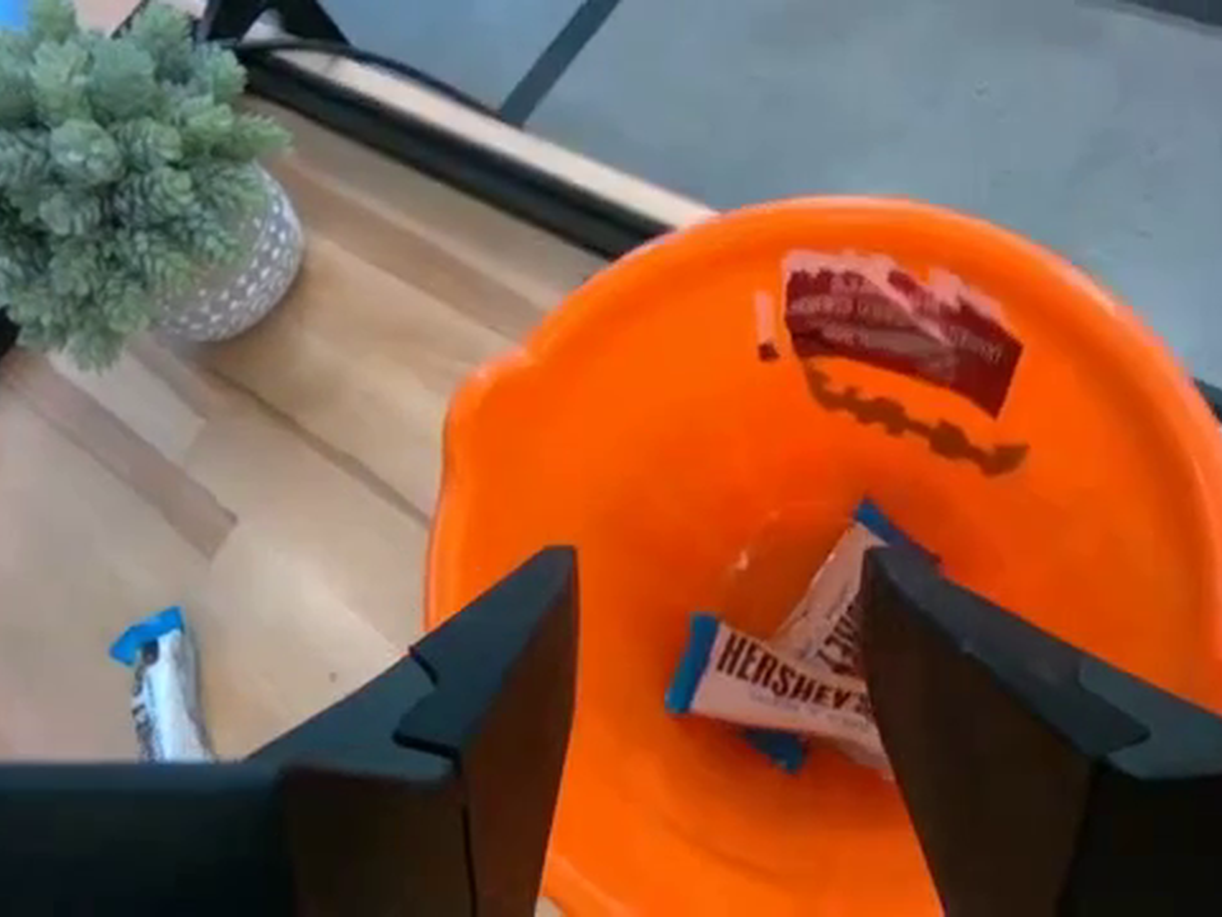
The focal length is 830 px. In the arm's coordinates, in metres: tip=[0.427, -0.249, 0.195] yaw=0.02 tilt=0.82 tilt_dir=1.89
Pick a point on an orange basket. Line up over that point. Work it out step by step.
Orange basket: at (668, 447)
Going straight down, the gripper lands at: (862, 731)
Gap right in the picture ≈ -0.044 m
Gap up in the picture ≈ 0.075 m
Picture right, in the arm's axes = (cos(yaw), sin(yaw)) = (cos(0.02), sin(0.02)) = (1.000, 0.020)
Picture up, in the arm's axes = (-sin(yaw), cos(yaw)) = (-0.020, 1.000)
Move = gap right × picture right + gap up × picture up = -0.044 × (1.000, 0.020) + 0.075 × (-0.020, 1.000) = (-0.045, 0.074) m
New position = tip + move = (0.427, -0.249) + (-0.045, 0.074) = (0.382, -0.175) m
Distance to move = √((-0.045)² + 0.074²) = 0.087 m
Lined up before moving (within 0.02 m)? 0.087 ≥ 0.02, so no
